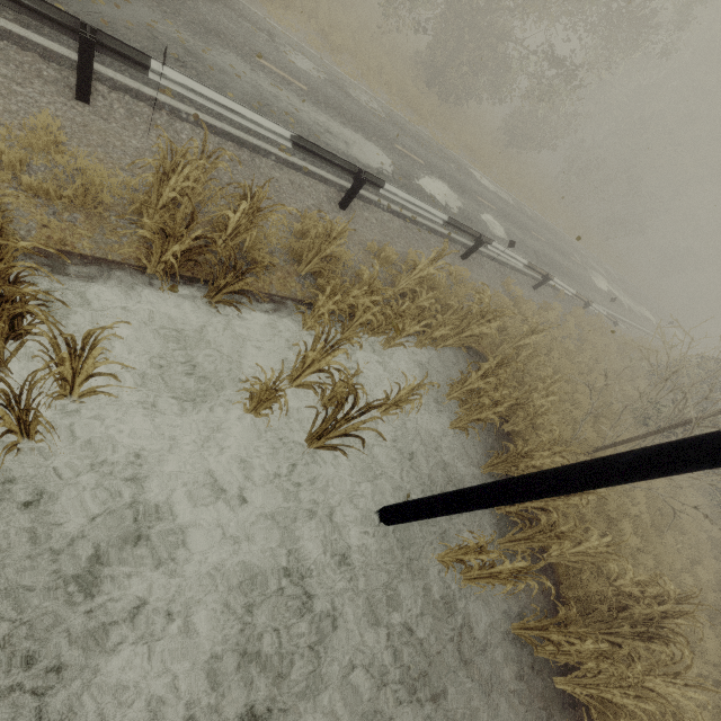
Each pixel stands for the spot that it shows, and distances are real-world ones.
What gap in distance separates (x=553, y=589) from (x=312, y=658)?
3.30 metres

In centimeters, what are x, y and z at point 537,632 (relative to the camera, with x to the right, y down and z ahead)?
(274, 420, 556)

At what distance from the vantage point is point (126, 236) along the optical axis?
5020 mm

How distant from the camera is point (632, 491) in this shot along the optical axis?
10227 millimetres

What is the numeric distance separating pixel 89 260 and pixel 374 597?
5.87 metres

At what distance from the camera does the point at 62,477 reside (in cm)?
369

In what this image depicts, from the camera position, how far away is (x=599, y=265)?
2794 cm

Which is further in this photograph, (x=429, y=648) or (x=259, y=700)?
(x=429, y=648)

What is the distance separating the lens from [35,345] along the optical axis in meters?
4.11

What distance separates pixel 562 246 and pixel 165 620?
25.6 m

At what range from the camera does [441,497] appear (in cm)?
464

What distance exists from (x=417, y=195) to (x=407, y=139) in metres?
3.83

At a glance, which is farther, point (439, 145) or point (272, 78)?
point (439, 145)

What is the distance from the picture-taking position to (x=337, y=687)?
4.15m

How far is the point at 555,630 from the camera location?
5367 millimetres

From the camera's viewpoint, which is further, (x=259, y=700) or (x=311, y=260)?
(x=311, y=260)

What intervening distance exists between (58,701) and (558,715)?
6771 mm

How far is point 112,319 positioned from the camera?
474cm

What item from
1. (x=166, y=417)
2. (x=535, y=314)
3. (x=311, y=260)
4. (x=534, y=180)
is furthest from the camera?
(x=534, y=180)

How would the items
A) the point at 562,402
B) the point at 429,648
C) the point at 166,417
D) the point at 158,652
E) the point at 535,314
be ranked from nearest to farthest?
the point at 158,652, the point at 166,417, the point at 429,648, the point at 562,402, the point at 535,314

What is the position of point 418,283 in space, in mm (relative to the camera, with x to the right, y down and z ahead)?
(1370, -1823, 8516)
